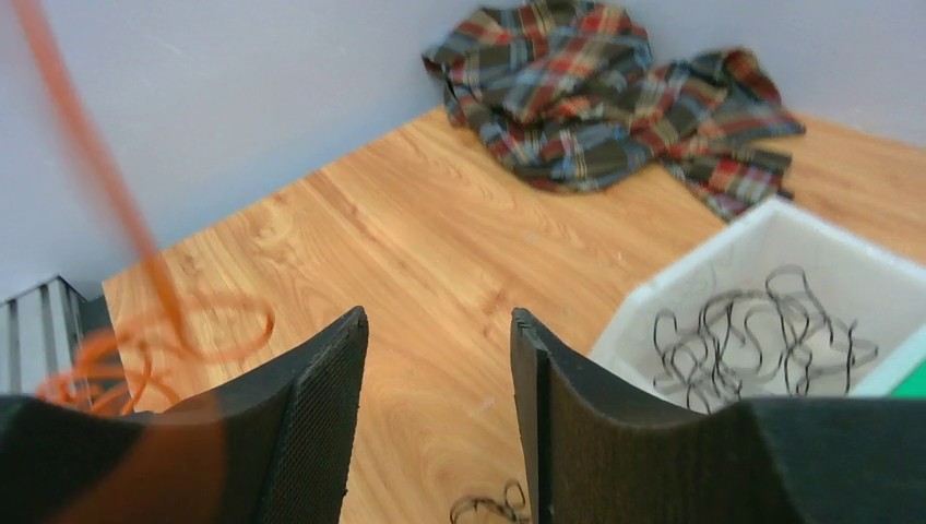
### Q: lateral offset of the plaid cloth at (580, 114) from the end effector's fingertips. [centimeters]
14.1 centimetres right

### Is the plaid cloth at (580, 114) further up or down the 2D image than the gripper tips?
up

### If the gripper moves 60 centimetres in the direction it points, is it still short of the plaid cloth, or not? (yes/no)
no

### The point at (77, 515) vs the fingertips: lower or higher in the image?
lower

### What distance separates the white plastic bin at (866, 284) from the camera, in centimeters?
about 28.9 centimetres

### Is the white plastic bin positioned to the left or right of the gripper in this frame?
right

